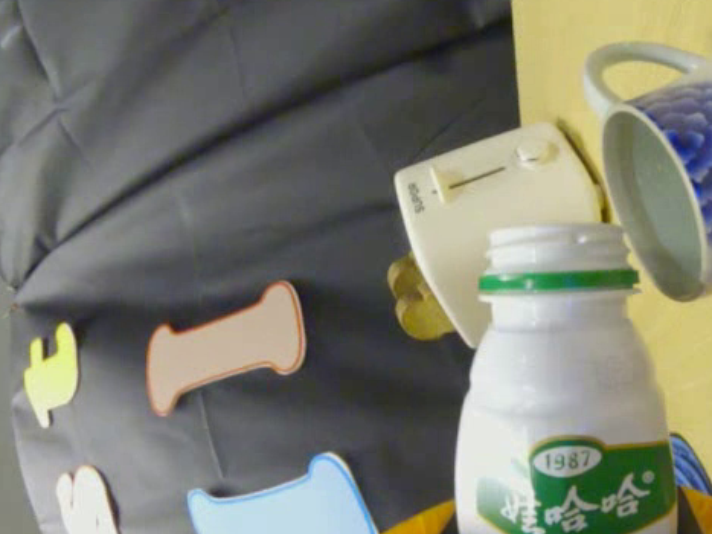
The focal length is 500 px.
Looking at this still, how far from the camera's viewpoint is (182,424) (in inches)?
25.52

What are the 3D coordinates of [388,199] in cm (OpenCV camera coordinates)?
(4.0, -10.2, 65.2)

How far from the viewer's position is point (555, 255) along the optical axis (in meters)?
0.092

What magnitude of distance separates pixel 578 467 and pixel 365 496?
49.3 centimetres

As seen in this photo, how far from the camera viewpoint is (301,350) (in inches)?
24.20

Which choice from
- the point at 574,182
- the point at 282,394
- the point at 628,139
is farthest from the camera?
the point at 282,394

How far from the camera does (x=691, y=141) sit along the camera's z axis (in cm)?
7.4

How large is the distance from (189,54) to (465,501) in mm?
836

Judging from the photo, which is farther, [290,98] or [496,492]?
[290,98]

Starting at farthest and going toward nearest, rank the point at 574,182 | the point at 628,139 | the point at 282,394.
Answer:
the point at 282,394 → the point at 574,182 → the point at 628,139

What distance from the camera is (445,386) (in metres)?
0.530

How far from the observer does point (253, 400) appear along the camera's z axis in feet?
2.018

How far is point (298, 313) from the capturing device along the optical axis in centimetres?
64.0

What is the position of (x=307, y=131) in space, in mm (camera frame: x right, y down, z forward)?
(-80, -210, 668)

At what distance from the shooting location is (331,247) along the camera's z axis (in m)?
0.662

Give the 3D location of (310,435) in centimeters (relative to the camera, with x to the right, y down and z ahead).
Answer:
(-6.9, 22.4, 56.5)

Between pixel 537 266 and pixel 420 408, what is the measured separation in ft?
1.558

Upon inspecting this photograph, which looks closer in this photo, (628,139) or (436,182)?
(628,139)

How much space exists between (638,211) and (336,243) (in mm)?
552

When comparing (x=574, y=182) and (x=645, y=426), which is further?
(x=574, y=182)

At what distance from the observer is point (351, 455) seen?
1.758 feet

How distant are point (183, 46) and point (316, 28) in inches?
9.89

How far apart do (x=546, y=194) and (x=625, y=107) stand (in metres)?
0.241
